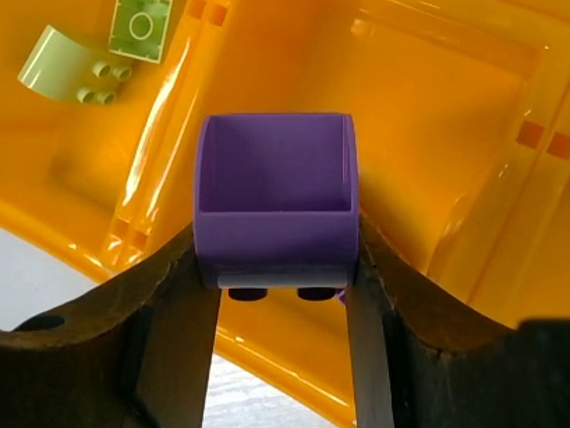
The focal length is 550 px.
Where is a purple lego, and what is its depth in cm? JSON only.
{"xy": [275, 181], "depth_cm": 12.6}
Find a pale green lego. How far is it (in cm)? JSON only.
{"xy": [64, 70], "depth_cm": 25.8}
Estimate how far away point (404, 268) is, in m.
0.102
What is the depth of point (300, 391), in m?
0.226
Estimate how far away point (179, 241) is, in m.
0.118
